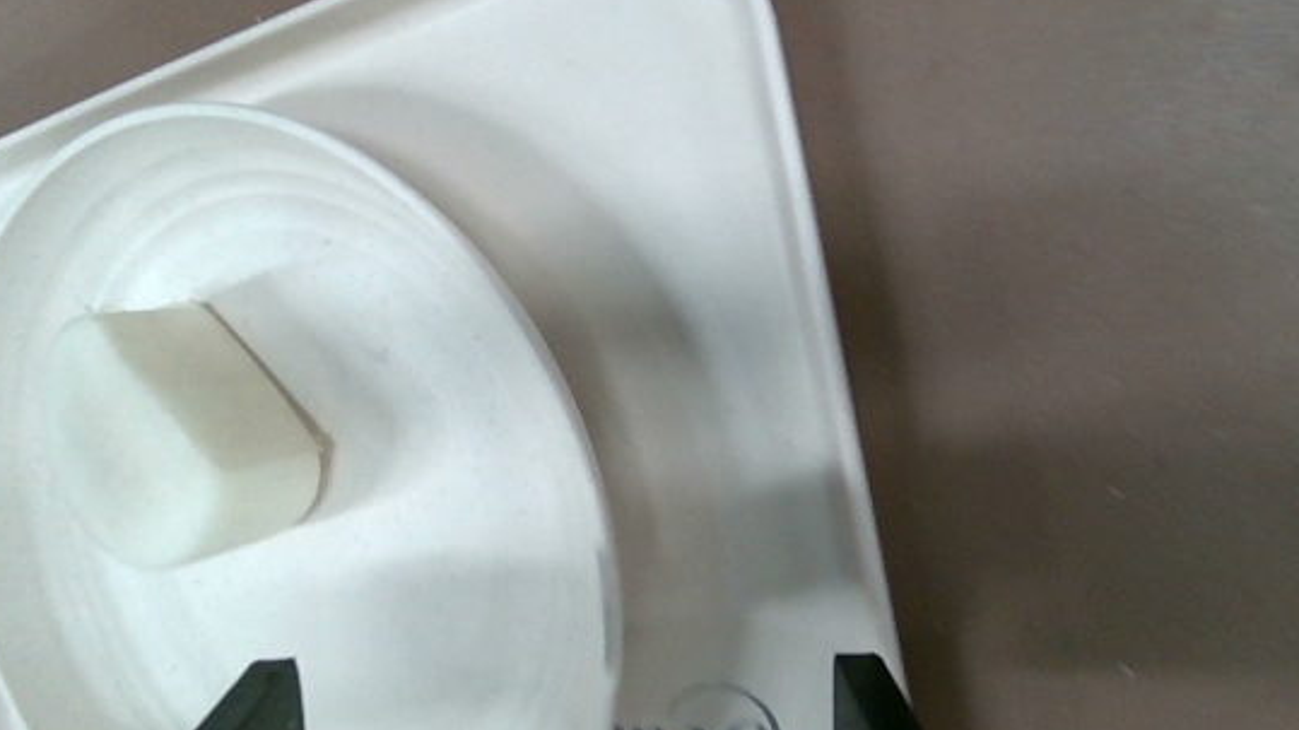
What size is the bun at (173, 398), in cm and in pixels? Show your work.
Real size ≈ 6.0 cm
Edges: (144, 311), (224, 551)
Size in the image = √((224 − 144)² + (551 − 311)²) = 253 px
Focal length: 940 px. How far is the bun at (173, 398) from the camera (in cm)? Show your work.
Distance = focal length × real size ÷ size in the image = 940 × 6.0 ÷ 253 = 22.3 cm
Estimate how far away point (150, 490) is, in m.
0.21
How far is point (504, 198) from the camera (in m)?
0.20
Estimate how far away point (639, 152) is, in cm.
18.4
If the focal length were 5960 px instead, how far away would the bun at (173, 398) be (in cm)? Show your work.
Distance = focal length × real size ÷ size in the image = 5960 × 6.0 ÷ 253 = 141.3 cm
